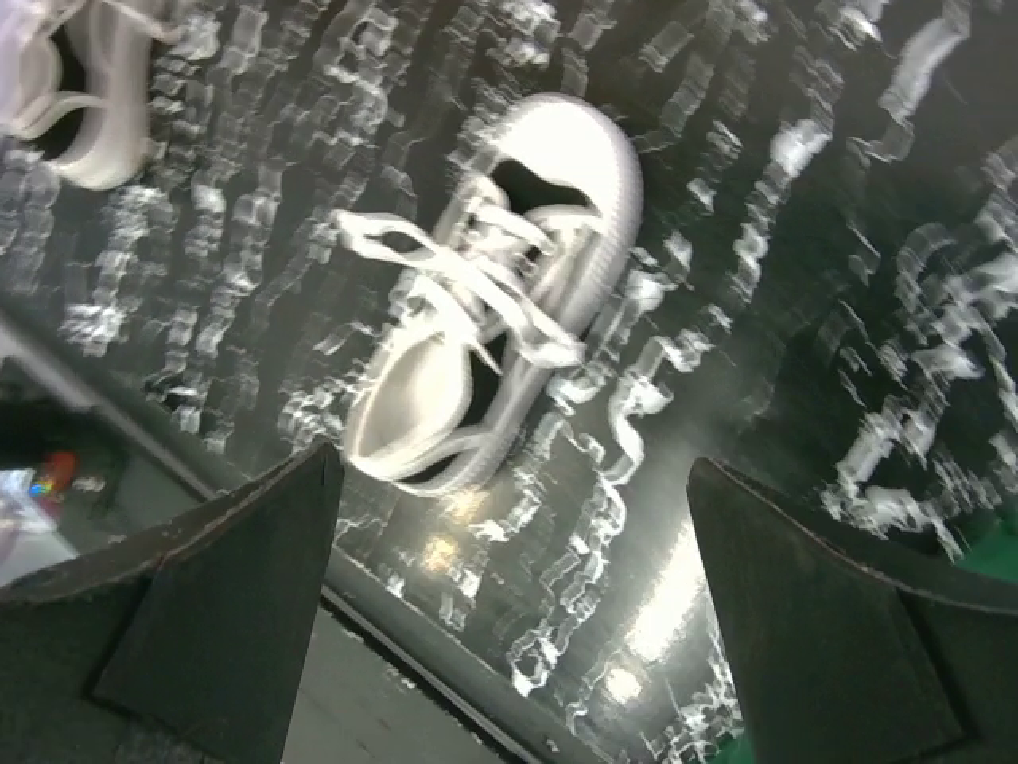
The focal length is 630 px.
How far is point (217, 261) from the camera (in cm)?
50.5
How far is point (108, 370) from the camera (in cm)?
55.2
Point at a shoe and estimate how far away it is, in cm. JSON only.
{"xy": [525, 255], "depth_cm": 34.4}
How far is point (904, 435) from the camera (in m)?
0.31
